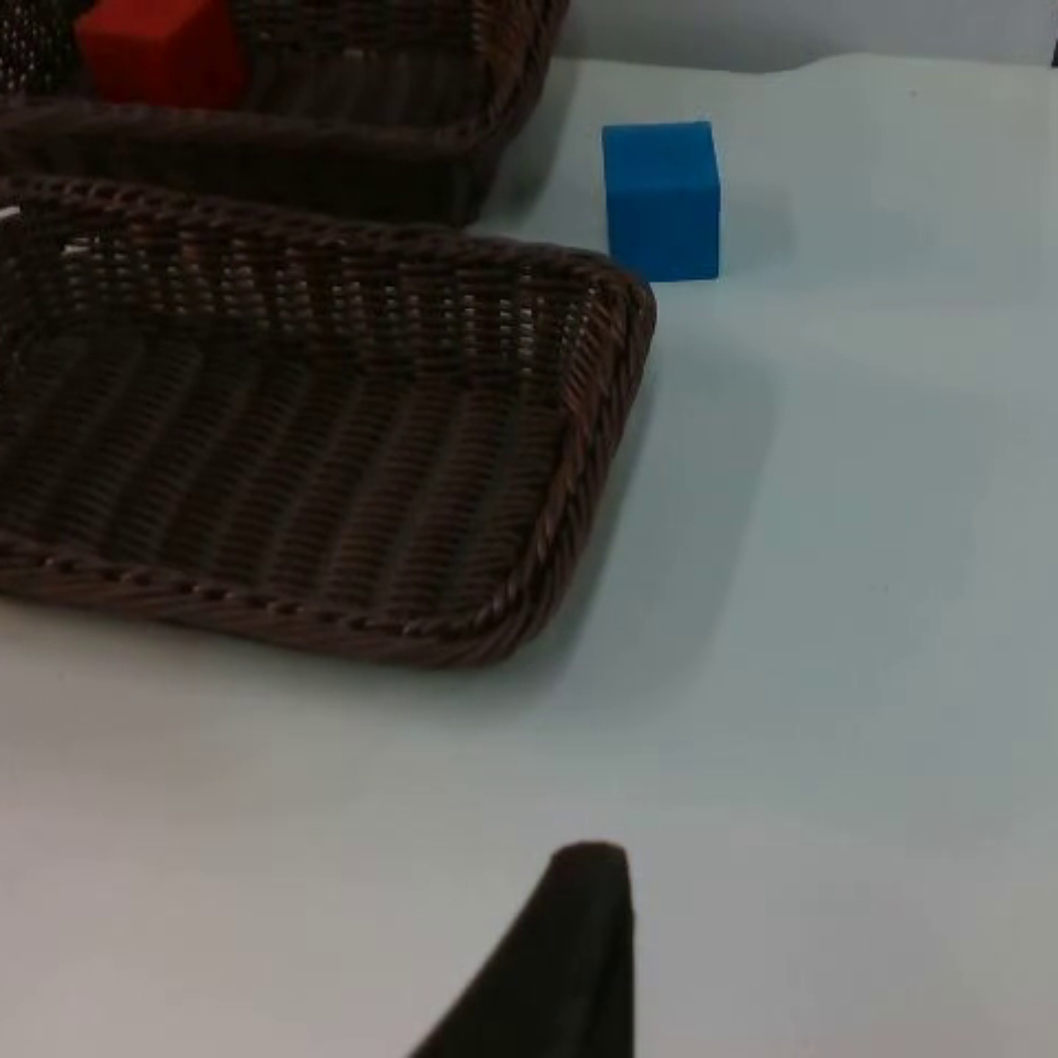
The blue cube is approximately 0.05 m in width.
